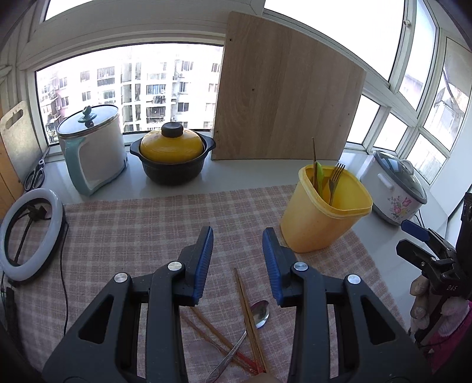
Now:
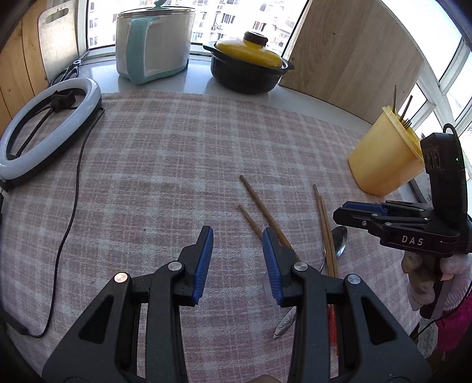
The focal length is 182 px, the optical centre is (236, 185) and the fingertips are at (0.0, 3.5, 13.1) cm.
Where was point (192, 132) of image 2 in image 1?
[130, 242]
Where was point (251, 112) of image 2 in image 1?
[177, 209]
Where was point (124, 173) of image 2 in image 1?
[91, 281]
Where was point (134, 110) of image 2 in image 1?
[89, 224]
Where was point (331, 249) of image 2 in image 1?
[250, 322]
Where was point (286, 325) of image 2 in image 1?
[214, 377]
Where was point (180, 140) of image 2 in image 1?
[123, 251]
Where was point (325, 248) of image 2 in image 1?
[245, 321]
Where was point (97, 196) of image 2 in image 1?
[79, 297]
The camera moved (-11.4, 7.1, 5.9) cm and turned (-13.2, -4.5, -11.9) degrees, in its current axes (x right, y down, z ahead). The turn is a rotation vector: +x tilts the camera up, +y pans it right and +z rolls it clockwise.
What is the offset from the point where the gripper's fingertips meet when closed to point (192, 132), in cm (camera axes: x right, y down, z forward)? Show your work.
Match in image 1: (130, 242)
Lens distortion: too large to triangulate
Depth by eye ≈ 24.0 cm
Right of the camera ≈ -6.2 cm
Down from the camera ≈ -7.5 cm
From the fingertips = (right, down, depth) - fingertips = (-6.2, -7.5, 24.0) - (0.0, 3.5, 13.1) = (-6.2, -11.0, 10.9) cm
Between the fingers? no
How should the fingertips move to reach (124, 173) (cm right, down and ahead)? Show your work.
Match in image 1: (91, 281)
Lens distortion: too large to triangulate
Depth by eye ≈ 18.0 cm
Right of the camera ≈ -12.9 cm
Down from the camera ≈ -1.4 cm
From the fingertips = (right, down, depth) - fingertips = (-12.9, -1.4, 18.0) - (0.0, 3.5, 13.1) = (-12.9, -4.9, 4.9) cm
Between the fingers? no
